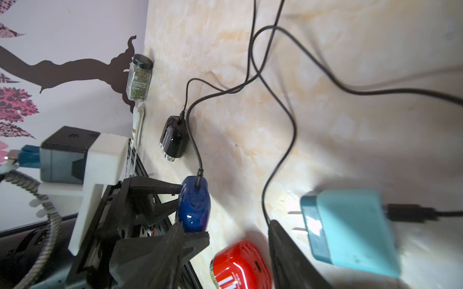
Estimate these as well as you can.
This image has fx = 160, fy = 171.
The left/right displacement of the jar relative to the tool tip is 0.22 metres left.
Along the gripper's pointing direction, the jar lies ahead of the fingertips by 0.36 metres.
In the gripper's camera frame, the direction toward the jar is up.
